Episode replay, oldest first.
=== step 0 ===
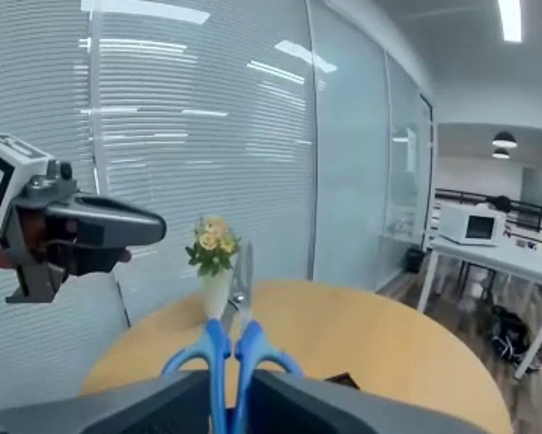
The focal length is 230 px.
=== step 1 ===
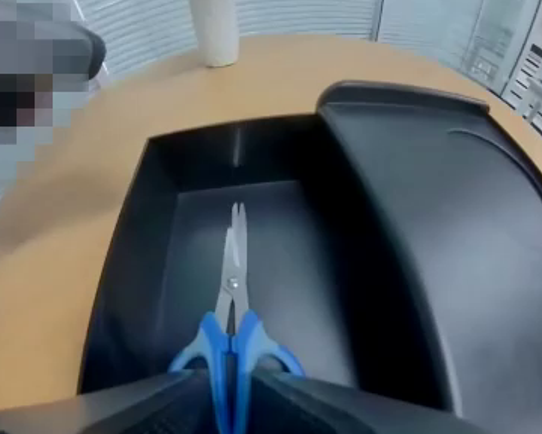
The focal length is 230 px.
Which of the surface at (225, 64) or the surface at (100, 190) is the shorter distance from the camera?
The surface at (100, 190)
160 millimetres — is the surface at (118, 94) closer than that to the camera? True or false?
False
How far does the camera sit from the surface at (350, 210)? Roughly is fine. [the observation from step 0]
1638 millimetres
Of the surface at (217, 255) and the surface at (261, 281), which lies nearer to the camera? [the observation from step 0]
The surface at (217, 255)
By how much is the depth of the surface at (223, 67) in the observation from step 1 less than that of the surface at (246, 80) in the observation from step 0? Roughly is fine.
577 millimetres
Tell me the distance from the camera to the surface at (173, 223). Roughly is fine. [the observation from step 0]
814 millimetres
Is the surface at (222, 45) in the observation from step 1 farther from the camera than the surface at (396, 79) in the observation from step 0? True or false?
False
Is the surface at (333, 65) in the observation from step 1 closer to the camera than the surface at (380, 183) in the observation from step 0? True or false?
True
